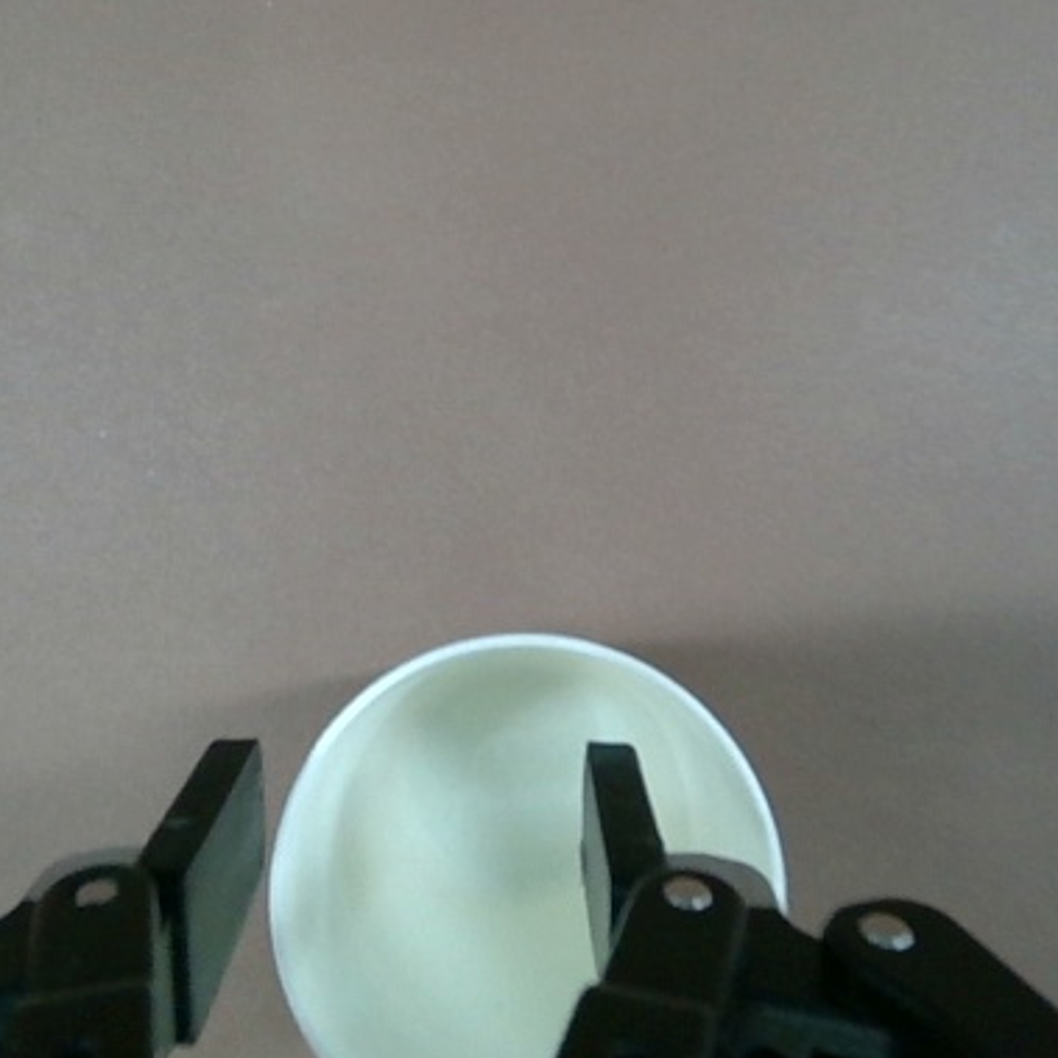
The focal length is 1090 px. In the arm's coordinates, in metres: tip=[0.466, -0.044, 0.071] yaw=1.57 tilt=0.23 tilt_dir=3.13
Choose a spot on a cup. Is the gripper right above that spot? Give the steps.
Cup: pixel (431, 911)
Where the gripper would land: (435, 776)
Error right in the image ≈ -0.001 m
Error up in the image ≈ -0.023 m
Image right, in the arm's axes = (cos(yaw), sin(yaw)) = (cos(1.57), sin(1.57)) = (0.001, 1.000)
Image up, in the arm's axes = (-sin(yaw), cos(yaw)) = (-1.000, 0.001)
Move = error right × image right + error up × image up = -0.001 × (0.001, 1.000) + (-0.023) × (-1.000, 0.001) = (0.023, -0.001) m
Target = tip + move = (0.466, -0.044) + (0.023, -0.001) = (0.489, -0.045) m
Length of the move = √(0.023² + (-0.001)²) = 0.023 m
Lined up (within 0.02 m)? 0.023 ≥ 0.02, so no
